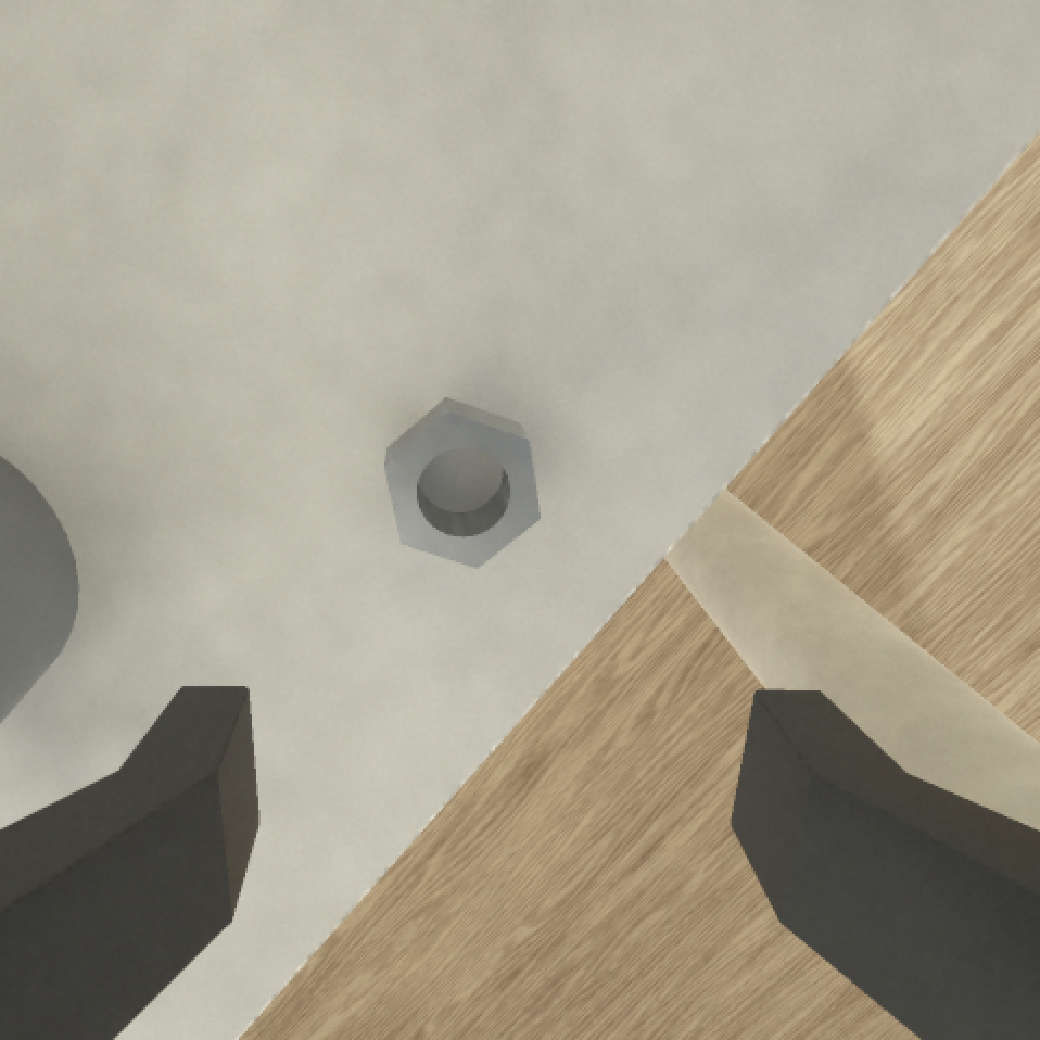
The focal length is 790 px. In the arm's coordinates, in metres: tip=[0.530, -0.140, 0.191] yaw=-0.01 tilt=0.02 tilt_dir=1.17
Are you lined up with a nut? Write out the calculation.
Nut: at (483, 522)
Where the gripper would land: (460, 508)
Gap right in the picture ≈ 0.005 m
Gap up in the picture ≈ 0.001 m
Picture right, in the arm's axes = (cos(yaw), sin(yaw)) = (cos(-0.01), sin(-0.01)) = (1.000, -0.010)
Picture up, in the arm's axes = (-sin(yaw), cos(yaw)) = (0.010, 1.000)
Move = gap right × picture right + gap up × picture up = 0.005 × (1.000, -0.010) + 0.001 × (0.010, 1.000) = (0.005, 0.001) m
New position = tip + move = (0.530, -0.140) + (0.005, 0.001) = (0.535, -0.139) m
Distance to move = √(0.005² + 0.001²) = 0.005 m
Lined up (within 0.02 m)? 0.005 < 0.02, so yes
